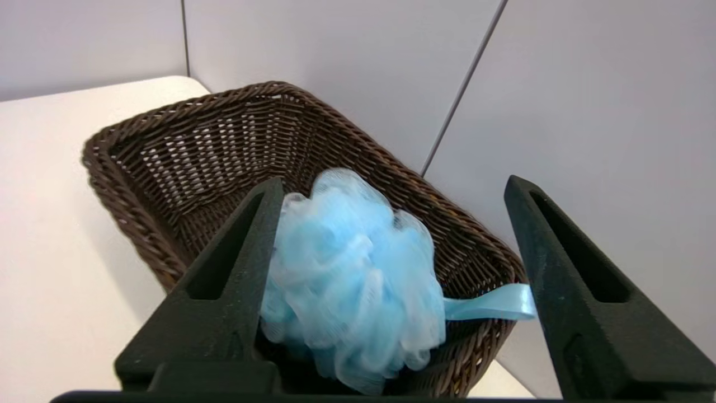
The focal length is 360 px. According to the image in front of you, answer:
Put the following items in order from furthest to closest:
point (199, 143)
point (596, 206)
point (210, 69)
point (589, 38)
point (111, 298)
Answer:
point (210, 69) > point (199, 143) > point (111, 298) > point (596, 206) > point (589, 38)

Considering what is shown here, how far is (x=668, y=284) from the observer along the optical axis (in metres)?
0.206

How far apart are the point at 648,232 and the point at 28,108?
0.583m

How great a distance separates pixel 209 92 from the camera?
51.0cm

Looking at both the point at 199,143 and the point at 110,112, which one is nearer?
the point at 199,143

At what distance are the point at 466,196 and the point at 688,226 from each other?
5.16 inches

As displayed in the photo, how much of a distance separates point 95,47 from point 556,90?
50.4 cm

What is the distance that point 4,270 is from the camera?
27.5 cm

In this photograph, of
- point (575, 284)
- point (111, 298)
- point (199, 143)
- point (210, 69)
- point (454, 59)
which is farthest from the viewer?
point (210, 69)

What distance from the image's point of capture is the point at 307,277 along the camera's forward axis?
20.1 cm

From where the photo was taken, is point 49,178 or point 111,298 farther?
point 49,178

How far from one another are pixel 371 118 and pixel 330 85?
0.056 metres

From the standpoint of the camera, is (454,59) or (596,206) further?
(454,59)

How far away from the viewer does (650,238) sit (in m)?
0.203

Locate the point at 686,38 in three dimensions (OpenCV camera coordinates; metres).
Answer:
(0.146, -0.074, 0.162)

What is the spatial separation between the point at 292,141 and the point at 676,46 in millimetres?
302

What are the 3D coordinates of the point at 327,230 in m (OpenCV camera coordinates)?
(-0.019, 0.015, 0.209)

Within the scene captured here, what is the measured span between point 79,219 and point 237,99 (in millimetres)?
177

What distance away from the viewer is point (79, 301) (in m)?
0.273

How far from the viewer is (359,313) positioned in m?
0.195

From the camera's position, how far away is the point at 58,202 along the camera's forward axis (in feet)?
1.074

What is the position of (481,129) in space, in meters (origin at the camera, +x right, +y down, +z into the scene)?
(0.083, -0.051, 0.251)

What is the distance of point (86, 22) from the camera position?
0.412 meters
